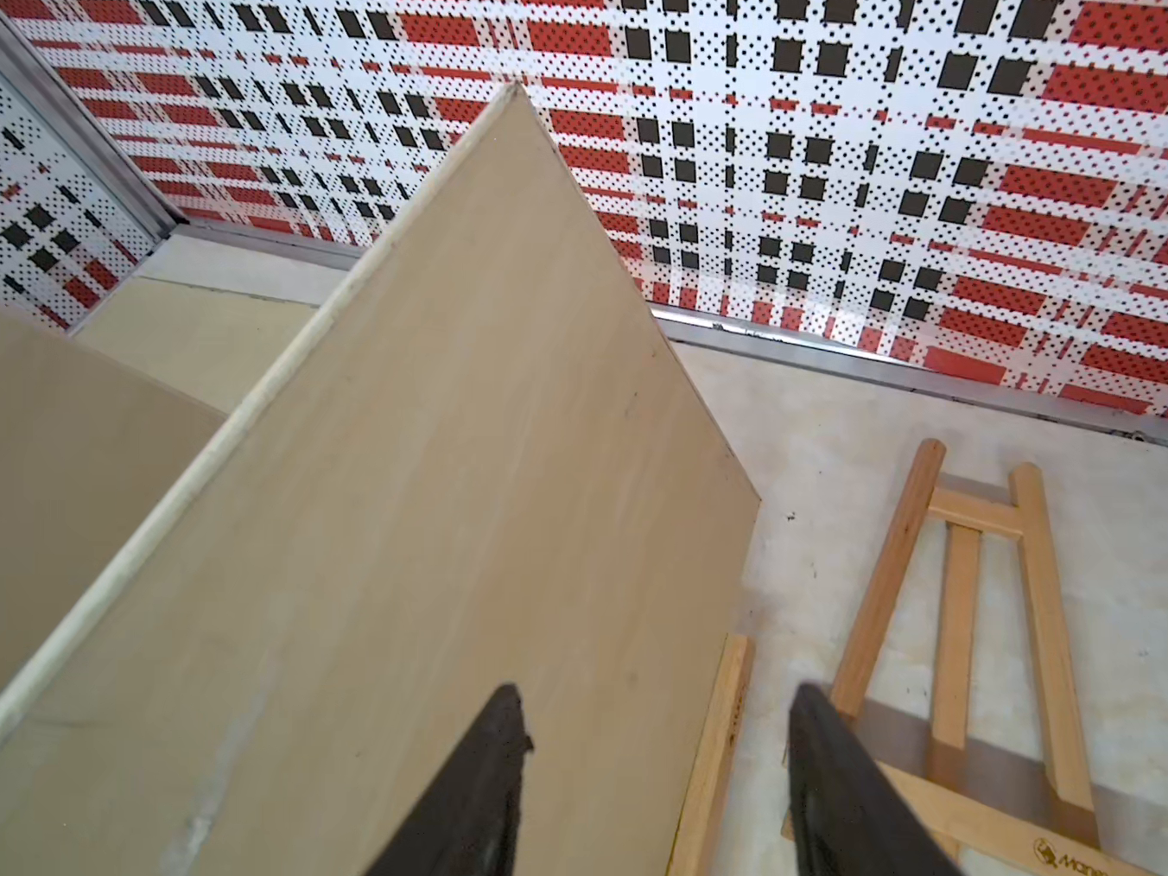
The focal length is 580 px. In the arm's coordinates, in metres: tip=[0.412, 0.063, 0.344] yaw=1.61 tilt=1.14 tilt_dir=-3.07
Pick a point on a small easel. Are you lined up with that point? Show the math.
Small easel: pixel (970, 602)
Spot straight below the gripper: (678, 840)
Offset right in the picture ≈ 0.206 m
Offset up in the picture ≈ 0.129 m
Picture right, in the arm's axes = (cos(yaw), sin(yaw)) = (cos(1.61), sin(1.61)) = (-0.039, 0.999)
Picture up, in the arm's axes = (-sin(yaw), cos(yaw)) = (-0.999, -0.039)
Move = offset right · picture right + offset up · picture up = 0.206 · (-0.039, 0.999) + 0.129 · (-0.999, -0.039) = (-0.137, 0.201) m
Target = tip + move = (0.412, 0.063) + (-0.137, 0.201) = (0.275, 0.264) m
Distance to move = √((-0.137)² + 0.201²) = 0.243 m
Lined up (within 0.02 m)? 0.243 ≥ 0.02, so no
